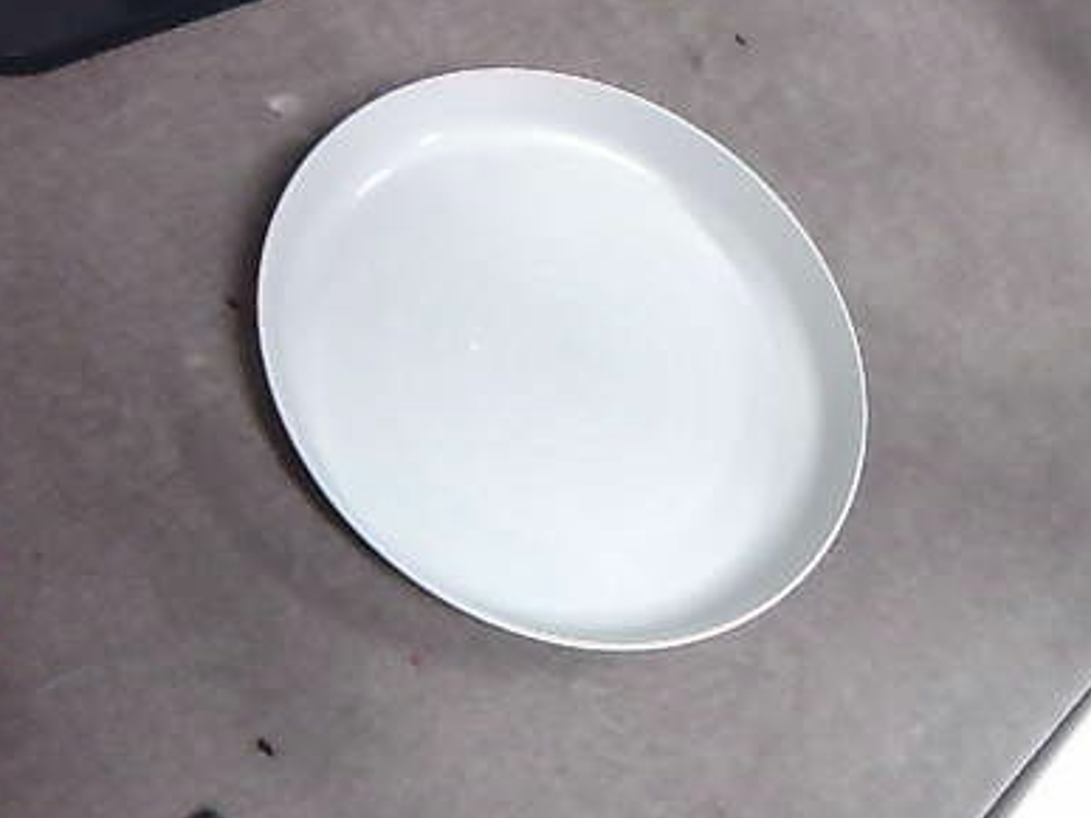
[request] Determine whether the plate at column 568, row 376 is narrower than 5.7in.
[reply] no
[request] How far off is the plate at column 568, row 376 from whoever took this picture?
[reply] 38.8cm
